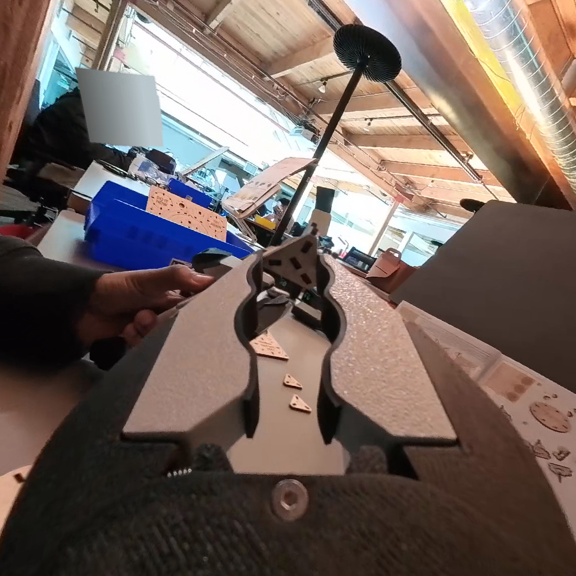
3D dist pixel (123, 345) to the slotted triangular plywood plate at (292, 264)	18.1 cm.
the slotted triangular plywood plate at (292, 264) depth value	15.0 cm.
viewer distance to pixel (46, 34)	143.4 cm.
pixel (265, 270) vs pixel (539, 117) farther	Pixel (539, 117).
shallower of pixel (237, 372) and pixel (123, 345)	Pixel (237, 372).
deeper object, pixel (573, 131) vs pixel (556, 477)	Pixel (573, 131).
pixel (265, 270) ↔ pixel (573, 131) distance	389.4 cm.
